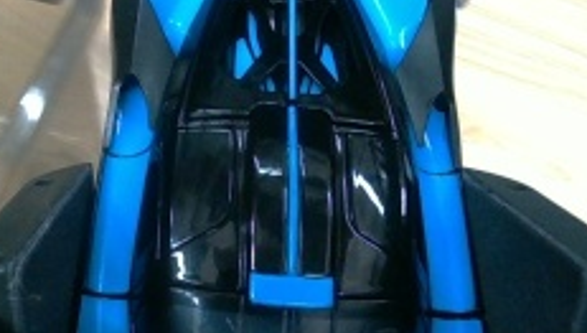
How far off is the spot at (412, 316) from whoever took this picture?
About 0.088 metres.
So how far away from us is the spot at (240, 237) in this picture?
About 0.088 metres.
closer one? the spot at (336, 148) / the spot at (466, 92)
The spot at (336, 148).
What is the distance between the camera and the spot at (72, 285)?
About 0.079 metres.
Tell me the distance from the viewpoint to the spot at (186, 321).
About 0.084 metres.
